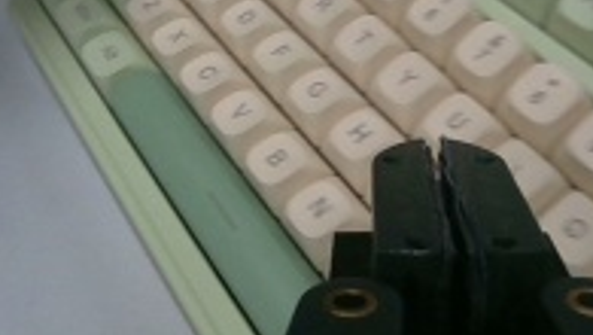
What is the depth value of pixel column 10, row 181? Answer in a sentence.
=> From the viewpoint of this photo, pixel column 10, row 181 is 22.8 cm away.
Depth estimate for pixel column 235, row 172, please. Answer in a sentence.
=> The image puts pixel column 235, row 172 at a depth of 17.3 cm.
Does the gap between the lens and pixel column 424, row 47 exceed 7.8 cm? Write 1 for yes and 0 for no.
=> 1
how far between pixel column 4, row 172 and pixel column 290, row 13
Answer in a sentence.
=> The distance separating pixel column 4, row 172 and pixel column 290, row 13 is roughly 11.1 cm.
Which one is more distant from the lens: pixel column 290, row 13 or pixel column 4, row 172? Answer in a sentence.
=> Of pixel column 290, row 13 and pixel column 4, row 172, the one with the larger depth is pixel column 4, row 172.
